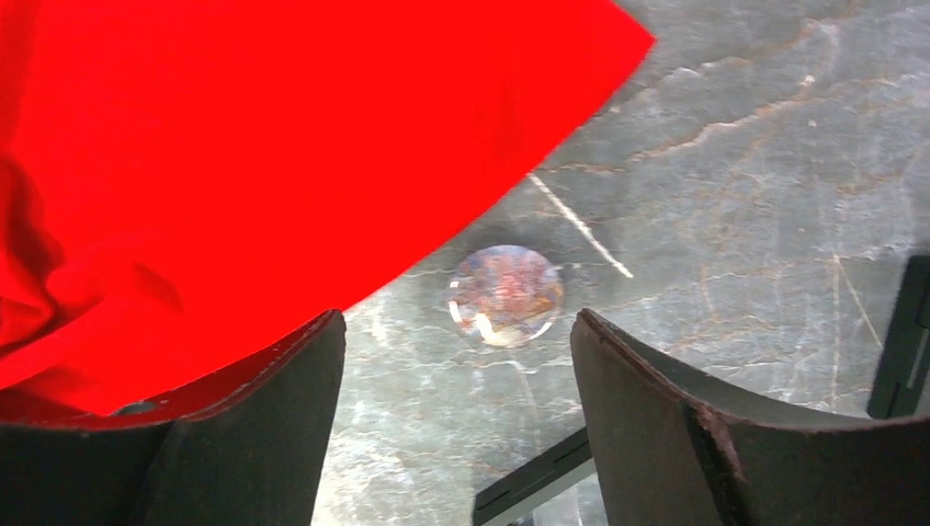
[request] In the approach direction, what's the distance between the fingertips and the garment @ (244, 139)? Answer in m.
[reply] Around 0.062 metres.
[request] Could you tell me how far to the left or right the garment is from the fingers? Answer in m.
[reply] 0.078 metres to the left.
